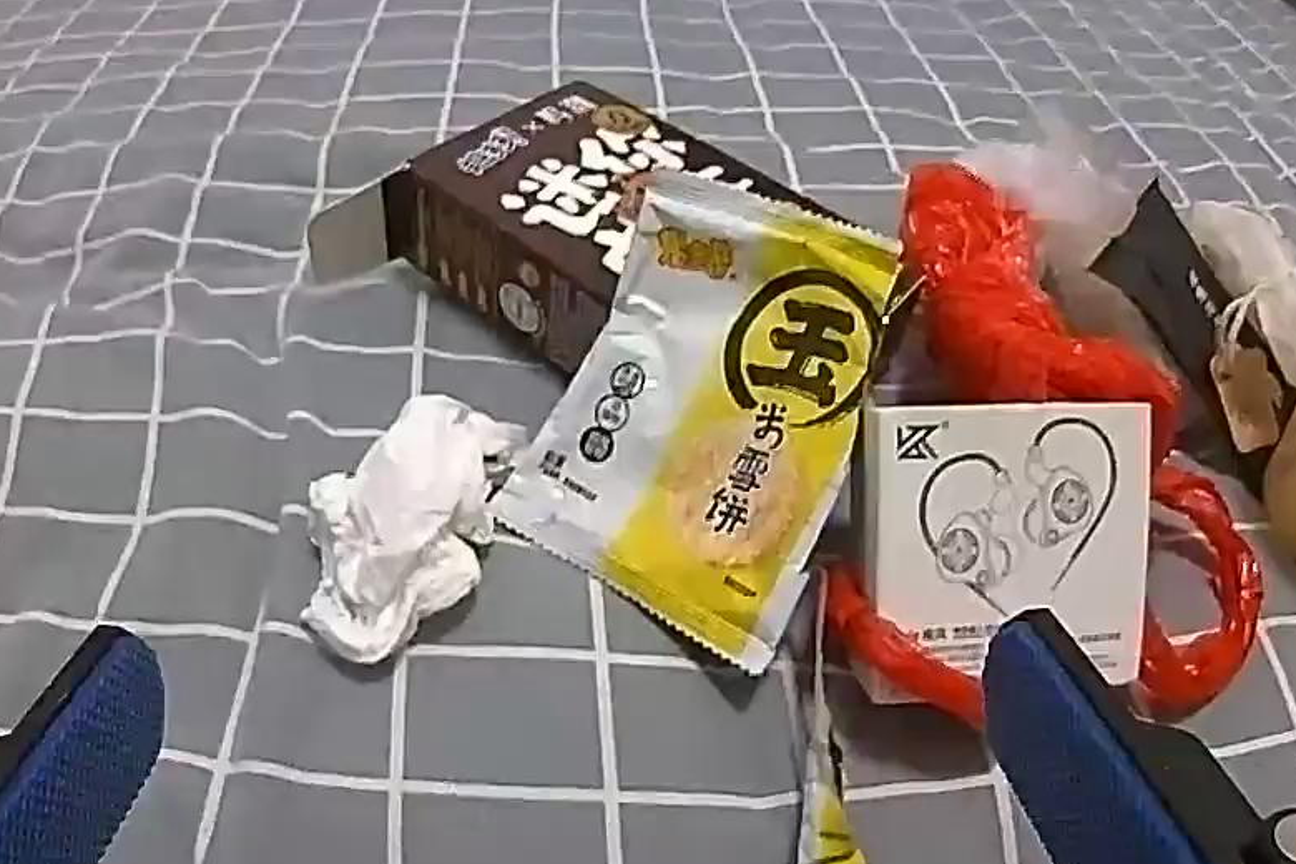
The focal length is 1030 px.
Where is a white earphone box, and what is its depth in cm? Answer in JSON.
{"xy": [987, 515], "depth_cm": 22.1}
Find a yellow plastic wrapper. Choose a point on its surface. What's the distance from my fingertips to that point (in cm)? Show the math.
Where the fingertips would meet: pixel (564, 627), depth ≈ 13.1 cm
Yellow plastic wrapper: pixel (692, 456), depth ≈ 26.5 cm
Forward = object depth - fingertip depth = 26.5 - 13.1 = 13.4 cm
Right of the fingertips ≈ 3.3 cm
Down from the fingertips ≈ -1.0 cm
Straight-line distance = √(forward² + right² + down²) = √(13.4² + 3.3² + (-1.0)²) = 13.8 cm
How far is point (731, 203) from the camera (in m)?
0.27
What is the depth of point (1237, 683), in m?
0.23
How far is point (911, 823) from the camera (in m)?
0.22
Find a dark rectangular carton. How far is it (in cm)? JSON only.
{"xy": [515, 216], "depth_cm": 31.3}
